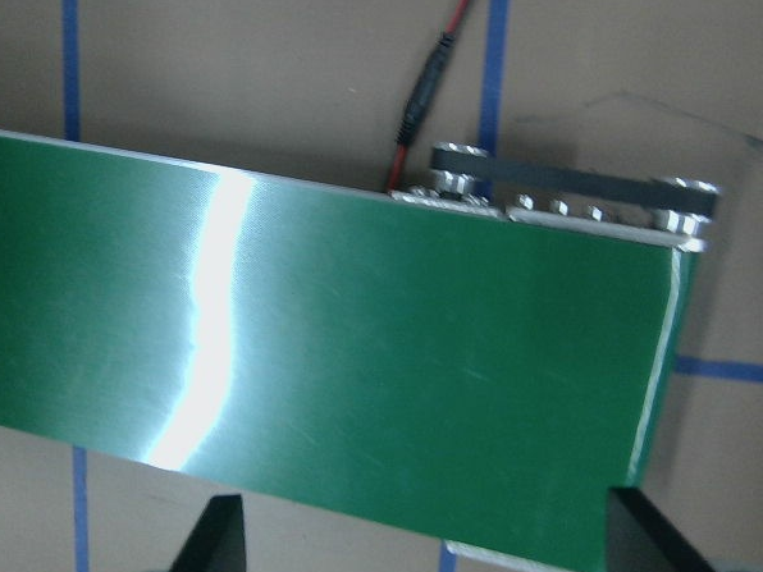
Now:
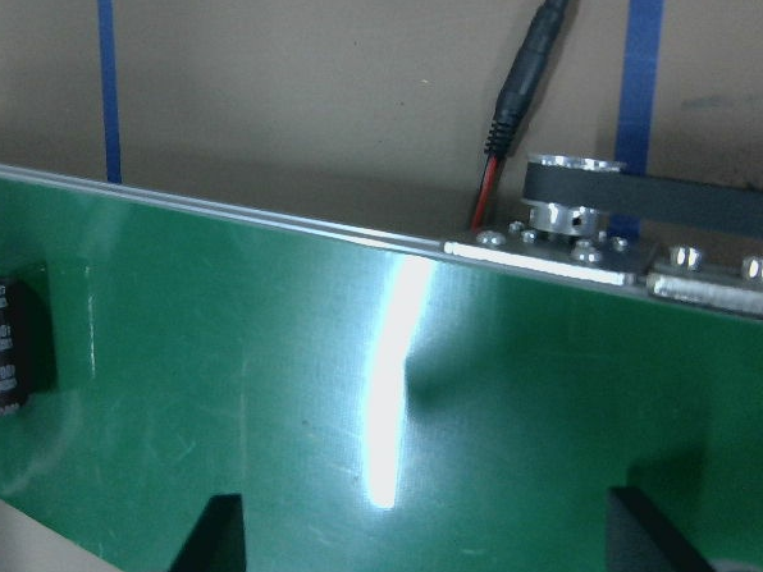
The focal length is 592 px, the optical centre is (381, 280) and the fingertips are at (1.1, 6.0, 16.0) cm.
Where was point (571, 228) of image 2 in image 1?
[458, 188]
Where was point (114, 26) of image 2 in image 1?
[78, 18]
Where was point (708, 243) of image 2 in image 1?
[532, 194]
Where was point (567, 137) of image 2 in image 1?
[448, 134]
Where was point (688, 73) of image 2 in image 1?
[518, 100]
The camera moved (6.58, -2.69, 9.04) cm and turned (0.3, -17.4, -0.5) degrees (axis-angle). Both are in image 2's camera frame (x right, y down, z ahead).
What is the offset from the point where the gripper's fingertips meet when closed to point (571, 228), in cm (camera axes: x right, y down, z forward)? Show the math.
Same point in image 1: (458, 188)
Lens distortion: small
With the camera's turn undone = (458, 188) rotated by (-0.3, 17.4, 0.5) degrees = (655, 184)
Disparity in x = 655 − 571 = 84 px
Pixels from centre = 655 − 381 = 274 px
Depth = (focal length × move right − pixels from centre × move ahead) ÷ disparity = (592 × 6.58 − 274 × 9.04) ÷ 84 = (3895.36 − 2476.96) ÷ 84 = 1418.4 ÷ 84 = 16.9 cm
Right of the camera = (x − centre x) × depth ÷ focal length = (571 − 381) × 16.9 ÷ 592 = 5.4 cm
Down from the camera = (y − centre y) × depth ÷ focal length = (228 − 280) × 16.9 ÷ 592 = -1.5 cm
Offset = (right, down, depth) − fingertips = (5.4, -1.5, 16.9) − (1.1, 6.0, 16.0) = (4.3, -7.5, 0.9) cm
Would the fingertips close on that exact spot? no
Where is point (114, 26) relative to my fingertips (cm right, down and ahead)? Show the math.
Same point in image 1: (78, 18)
Lens distortion: small
With the camera's turn undone = (78, 18) rotated by (-0.3, 17.4, 0.5) degrees = (282, 45)
Disparity in x = 282 − 114 = 168 px
Pixels from centre = 282 − 381 = -99 px
Depth = (focal length × move right − pixels from centre × move ahead) ÷ disparity = (592 × 6.58 − (-99) × 9.04) ÷ 168 = (3895.36 − (-894.96)) ÷ 168 = 4790.32 ÷ 168 = 28.5 cm
Right of the camera = (x − centre x) × depth ÷ focal length = (114 − 381) × 28.5 ÷ 592 = -12.9 cm
Down from the camera = (y − centre y) × depth ÷ focal length = (26 − 280) × 28.5 ÷ 592 = -12.2 cm
Offset = (right, down, depth) − fingertips = (-12.9, -12.2, 28.5) − (1.1, 6.0, 16.0) = (-14.0, -18.2, 12.5) cm
Would the fingertips close on that exact spot? no
